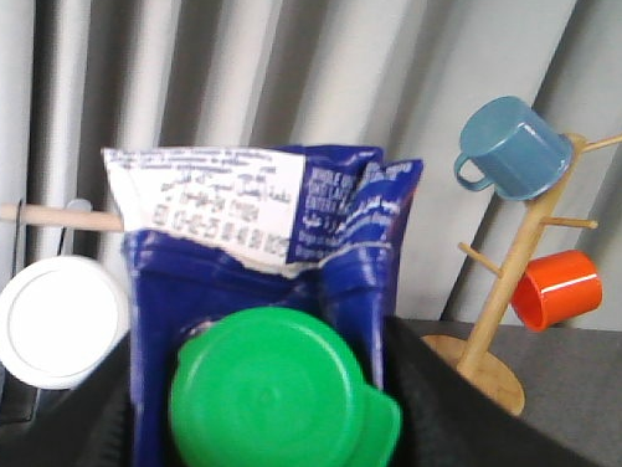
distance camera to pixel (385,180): 105 mm
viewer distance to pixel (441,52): 626 mm
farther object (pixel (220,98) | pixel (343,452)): pixel (220,98)
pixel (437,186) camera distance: 693 mm
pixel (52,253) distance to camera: 602 mm
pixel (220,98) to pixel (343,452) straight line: 518 mm
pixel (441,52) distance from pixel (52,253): 444 mm
